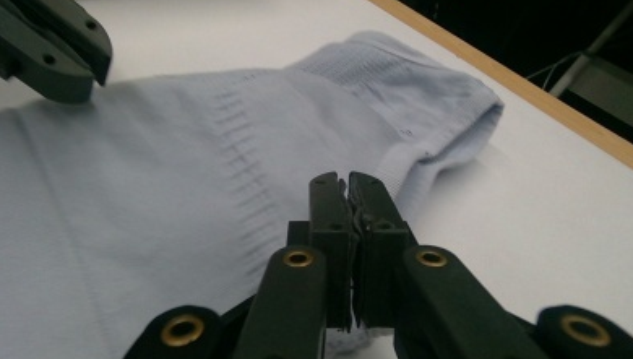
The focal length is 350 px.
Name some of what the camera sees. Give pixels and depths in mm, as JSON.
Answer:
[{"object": "garment", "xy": [133, 161], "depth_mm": 140}]

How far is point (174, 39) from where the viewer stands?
10.55 inches

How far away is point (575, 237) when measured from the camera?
0.223m

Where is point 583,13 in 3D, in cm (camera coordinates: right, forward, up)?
(98.0, 129.2, 60.9)

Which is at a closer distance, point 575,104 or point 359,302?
point 359,302

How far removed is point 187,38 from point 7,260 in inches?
8.24

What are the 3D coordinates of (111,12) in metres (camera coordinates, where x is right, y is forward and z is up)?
(-0.161, 0.274, 0.131)

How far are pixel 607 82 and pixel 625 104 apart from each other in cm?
10.6

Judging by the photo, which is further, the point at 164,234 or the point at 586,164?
the point at 586,164

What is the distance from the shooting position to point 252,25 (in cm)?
31.0

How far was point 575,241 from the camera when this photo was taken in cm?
22.1

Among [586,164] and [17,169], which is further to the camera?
[586,164]

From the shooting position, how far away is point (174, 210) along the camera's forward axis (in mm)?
132

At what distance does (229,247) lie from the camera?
126mm

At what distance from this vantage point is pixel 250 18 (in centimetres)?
31.7

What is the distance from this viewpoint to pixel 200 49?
267 millimetres

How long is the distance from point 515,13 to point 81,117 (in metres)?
1.671

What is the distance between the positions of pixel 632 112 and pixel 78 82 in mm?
1746
